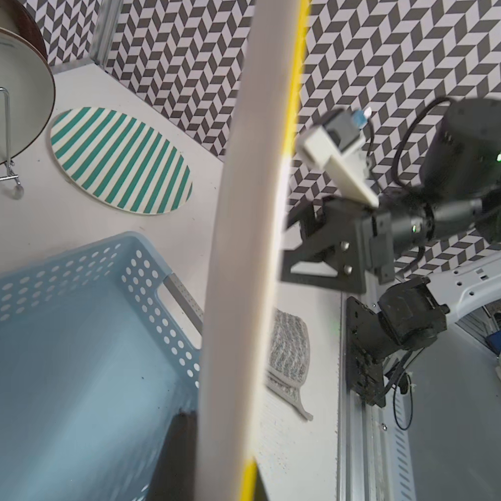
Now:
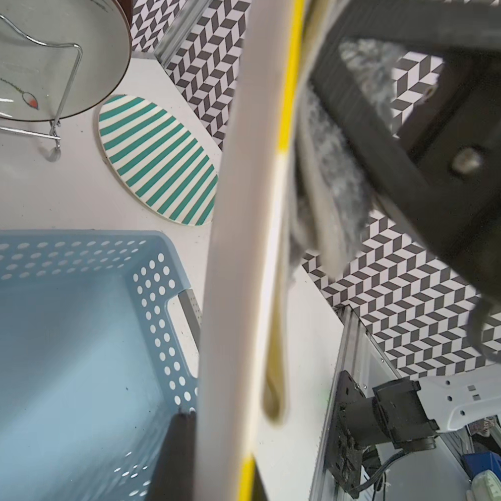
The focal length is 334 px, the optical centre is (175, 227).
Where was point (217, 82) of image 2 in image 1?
[157, 63]
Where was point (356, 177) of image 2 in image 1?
moved
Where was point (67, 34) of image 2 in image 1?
out of view
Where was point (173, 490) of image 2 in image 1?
on the gripper
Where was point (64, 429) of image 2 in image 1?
[94, 429]
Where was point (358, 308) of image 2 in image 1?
hidden
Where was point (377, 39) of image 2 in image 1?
moved
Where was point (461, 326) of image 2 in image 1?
hidden
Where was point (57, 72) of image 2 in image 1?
out of view
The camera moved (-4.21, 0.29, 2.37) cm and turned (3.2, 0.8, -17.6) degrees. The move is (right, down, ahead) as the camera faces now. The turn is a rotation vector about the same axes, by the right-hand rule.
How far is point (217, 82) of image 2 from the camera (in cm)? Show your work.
In image 1: (157, 63)
Lens distortion: small, but non-square pixels can throw off triangulation
Depth by eye ≈ 73.1 cm
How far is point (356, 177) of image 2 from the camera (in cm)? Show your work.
In image 1: it moved, so can't triangulate
Depth by eye ≈ 11.2 cm
